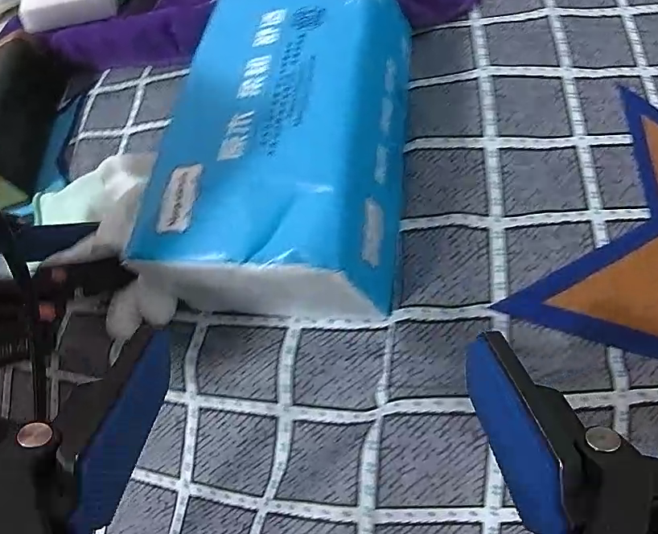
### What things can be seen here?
Tissue pack, checked cloth, star shape, purple item, gripper fingers

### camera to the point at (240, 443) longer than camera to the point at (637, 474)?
Yes.

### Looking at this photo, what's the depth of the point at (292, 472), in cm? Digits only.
17.8

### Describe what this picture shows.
A gripper with blue pads is held over a grey and white checked cloth with a blue pack of tissues, part of an orange star shape and some other items lying on it.

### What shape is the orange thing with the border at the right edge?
It looks like a pointed star, though only part of it is in view.

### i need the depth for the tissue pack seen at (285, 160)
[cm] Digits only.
16.3

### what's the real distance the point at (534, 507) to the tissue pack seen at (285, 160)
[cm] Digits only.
12.9

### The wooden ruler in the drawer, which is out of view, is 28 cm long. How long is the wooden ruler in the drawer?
The wooden ruler in the drawer is 28 cm long.

